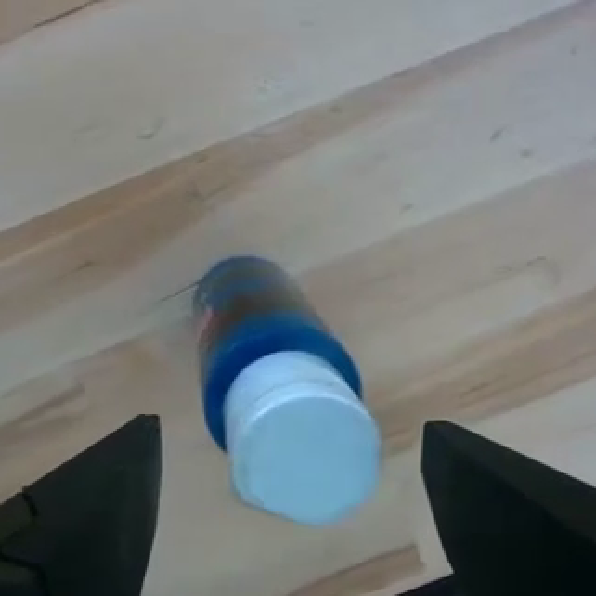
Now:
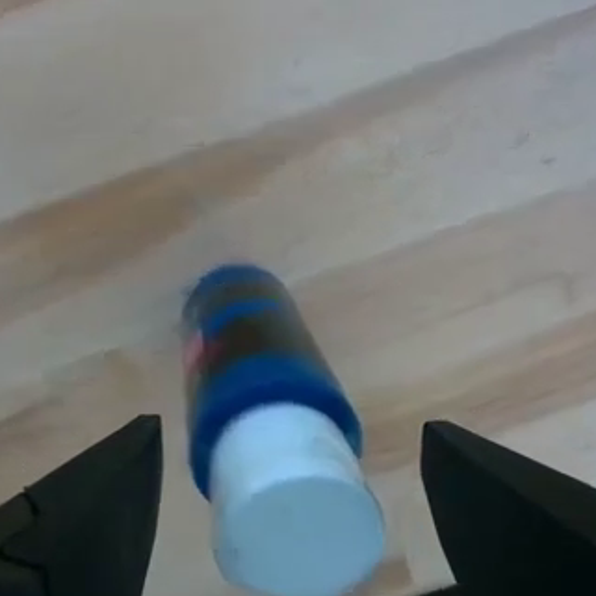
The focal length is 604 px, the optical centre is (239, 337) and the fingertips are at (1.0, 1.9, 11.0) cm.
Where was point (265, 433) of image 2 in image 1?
[272, 370]
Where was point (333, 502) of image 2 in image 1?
[336, 422]
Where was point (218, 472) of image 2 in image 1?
[230, 416]
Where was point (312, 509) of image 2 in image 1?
[316, 429]
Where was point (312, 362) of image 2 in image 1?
[315, 324]
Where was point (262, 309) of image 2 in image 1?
[265, 283]
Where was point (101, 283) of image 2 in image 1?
[116, 277]
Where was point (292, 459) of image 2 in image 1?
[299, 384]
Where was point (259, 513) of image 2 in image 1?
[267, 432]
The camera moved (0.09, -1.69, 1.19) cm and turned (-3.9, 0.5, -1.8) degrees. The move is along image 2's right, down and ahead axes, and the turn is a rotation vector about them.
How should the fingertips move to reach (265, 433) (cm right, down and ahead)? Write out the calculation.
Same point in image 1: (272, 370)
Lens distortion: small
Corrected for the turn = (272, 370) rotated by (3.9, -0.5, 1.8) degrees = (266, 330)
Parallax in y = 330 - 433 = -103 px
Pixels from centre = 330 - 337 = -7 px
Depth = (focal length × move down - pixels from centre × move ahead) / parallax = (604 × (-1.69) - (-7) × 1.19) / (-103) = (-1020.76 - (-8.33)) / (-103) = -1012.43 / (-103) = 9.8 cm
Right of the camera = (x - centre x) × depth / focal length = (265 - 239) × 9.8 / 604 = 0.4 cm
Down from the camera = (y - centre y) × depth / focal length = (433 - 337) × 9.8 / 604 = 1.6 cm
Offset = (right, down, depth) - fingertips = (0.4, 1.6, 9.8) - (1.0, 1.9, 11.0) = (-0.6, -0.3, -1.2) cm
Between the fingers? yes
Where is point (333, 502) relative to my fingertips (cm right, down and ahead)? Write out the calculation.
Same point in image 1: (336, 422)
Lens distortion: small
Corrected for the turn = (336, 422) rotated by (3.9, -0.5, 1.8) degrees = (328, 383)
Parallax in y = 383 - 502 = -119 px
Pixels from centre = 383 - 337 = 46 px
Depth = (focal length × move down - pixels from centre × move ahead) / parallax = (604 × (-1.69) - 46 × 1.19) / (-119) = (-1020.76 - 54.74) / (-119) = -1075.5 / (-119) = 9.0 cm
Right of the camera = (x - centre x) × depth / focal length = (333 - 239) × 9.0 / 604 = 1.4 cm
Down from the camera = (y - centre y) × depth / focal length = (502 - 337) × 9.0 / 604 = 2.5 cm
Offset = (right, down, depth) - fingertips = (1.4, 2.5, 9.0) - (1.0, 1.9, 11.0) = (0.4, 0.6, -2.0) cm
Between the fingers? yes
